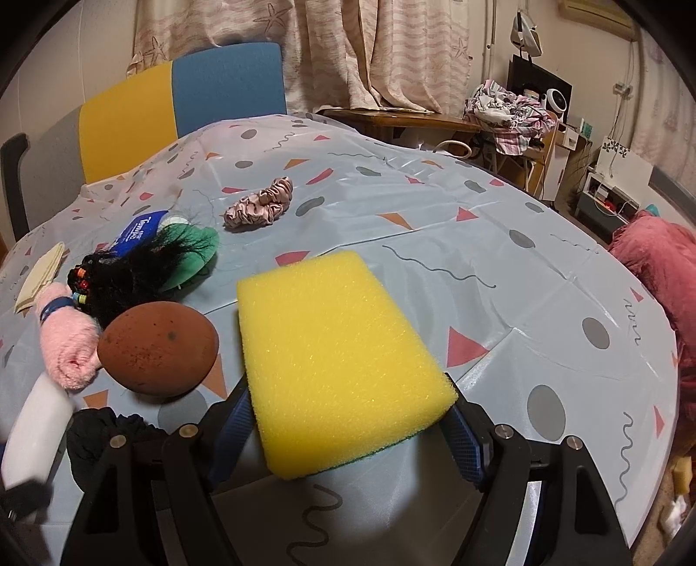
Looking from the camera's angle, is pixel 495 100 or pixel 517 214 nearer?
pixel 517 214

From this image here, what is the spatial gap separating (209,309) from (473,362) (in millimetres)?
160

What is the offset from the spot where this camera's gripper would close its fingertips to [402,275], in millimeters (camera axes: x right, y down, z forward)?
(37, -55, 45)

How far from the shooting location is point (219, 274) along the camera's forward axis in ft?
0.586

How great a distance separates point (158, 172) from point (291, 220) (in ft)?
1.449

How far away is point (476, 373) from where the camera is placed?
4.85 inches

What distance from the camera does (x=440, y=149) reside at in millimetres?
786

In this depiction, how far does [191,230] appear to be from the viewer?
6.72 inches

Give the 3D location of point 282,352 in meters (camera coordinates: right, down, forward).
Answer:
(-0.024, 0.018, 0.100)

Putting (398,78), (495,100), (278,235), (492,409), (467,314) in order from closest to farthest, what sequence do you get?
1. (492,409)
2. (467,314)
3. (278,235)
4. (398,78)
5. (495,100)

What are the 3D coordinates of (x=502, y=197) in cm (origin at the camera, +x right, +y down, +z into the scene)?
(20.9, -14.3, 29.4)

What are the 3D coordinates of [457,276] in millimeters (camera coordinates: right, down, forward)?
(79, -20, 177)

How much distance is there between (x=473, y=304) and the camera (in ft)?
0.519

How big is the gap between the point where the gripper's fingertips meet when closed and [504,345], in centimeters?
9.3

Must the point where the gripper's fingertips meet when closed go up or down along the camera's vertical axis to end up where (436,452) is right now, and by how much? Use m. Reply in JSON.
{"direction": "down", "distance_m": 0.026}

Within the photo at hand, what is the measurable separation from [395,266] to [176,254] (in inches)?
5.67

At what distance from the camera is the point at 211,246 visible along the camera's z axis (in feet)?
0.563

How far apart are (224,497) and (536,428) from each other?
0.147 m

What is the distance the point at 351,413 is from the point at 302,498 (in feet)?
0.143

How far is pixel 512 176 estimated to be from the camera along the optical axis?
4.602 feet

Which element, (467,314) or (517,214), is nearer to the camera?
(467,314)

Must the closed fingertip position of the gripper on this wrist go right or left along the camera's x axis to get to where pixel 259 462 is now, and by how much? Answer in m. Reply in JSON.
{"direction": "left", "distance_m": 0.036}

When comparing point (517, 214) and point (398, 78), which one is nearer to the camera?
point (517, 214)

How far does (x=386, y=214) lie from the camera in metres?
0.229

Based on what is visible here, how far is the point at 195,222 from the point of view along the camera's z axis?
9.21 inches

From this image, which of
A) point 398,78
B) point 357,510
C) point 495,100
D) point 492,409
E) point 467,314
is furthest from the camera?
point 495,100

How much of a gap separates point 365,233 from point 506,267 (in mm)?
119
